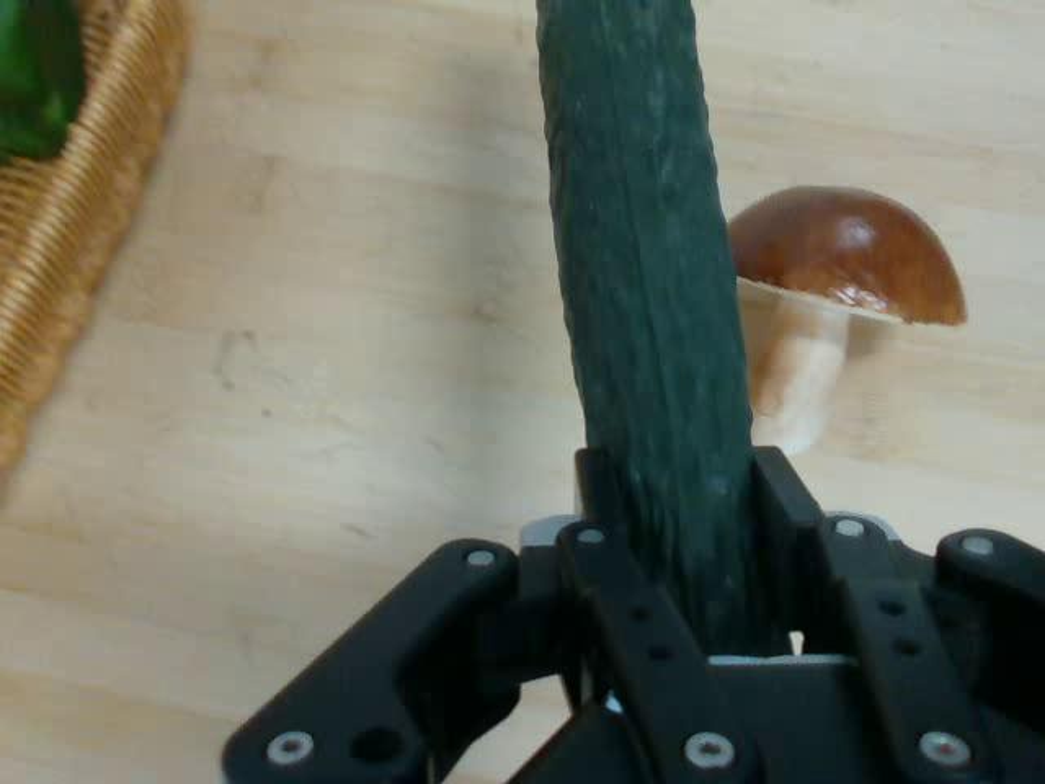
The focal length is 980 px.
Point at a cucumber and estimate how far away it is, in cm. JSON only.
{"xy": [647, 278], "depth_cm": 18.2}
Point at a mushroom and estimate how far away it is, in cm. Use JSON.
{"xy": [843, 253], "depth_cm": 28.8}
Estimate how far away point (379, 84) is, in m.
0.364
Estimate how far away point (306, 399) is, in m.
0.330
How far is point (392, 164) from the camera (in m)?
0.354
